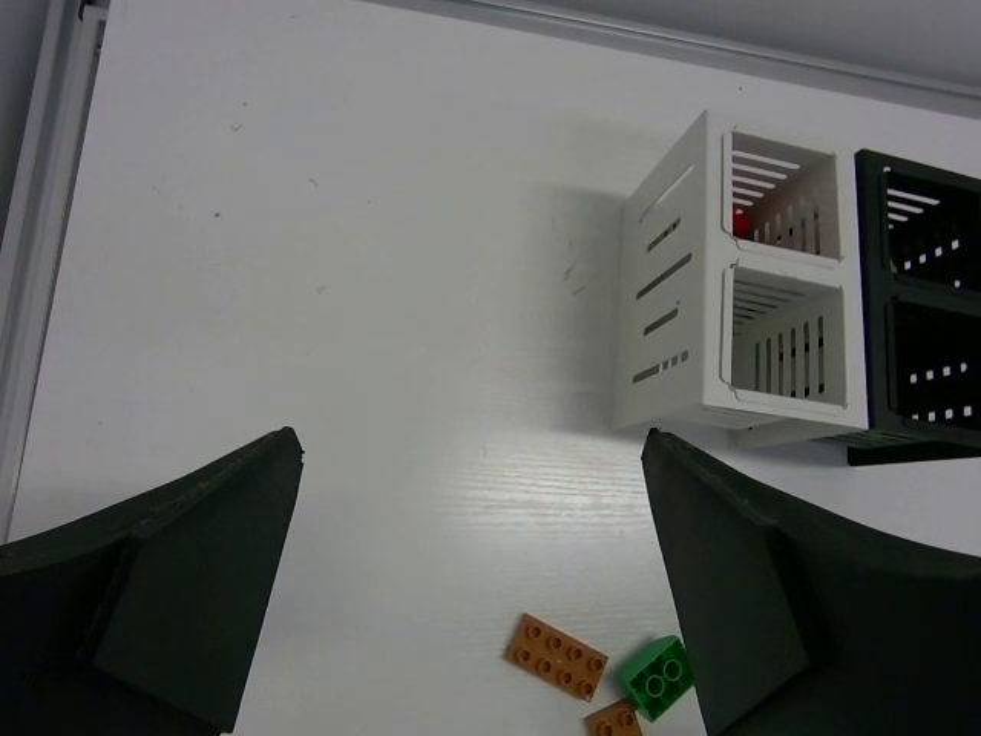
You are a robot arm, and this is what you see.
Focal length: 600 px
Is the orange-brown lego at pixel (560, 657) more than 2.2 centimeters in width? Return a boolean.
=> true
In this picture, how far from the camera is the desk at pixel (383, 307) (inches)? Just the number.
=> 16.9
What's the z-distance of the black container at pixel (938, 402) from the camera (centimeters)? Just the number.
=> 41.1
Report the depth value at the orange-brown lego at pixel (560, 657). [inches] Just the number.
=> 15.5
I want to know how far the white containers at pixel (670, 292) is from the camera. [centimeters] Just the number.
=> 38.3
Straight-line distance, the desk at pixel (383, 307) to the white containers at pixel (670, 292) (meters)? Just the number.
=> 0.197
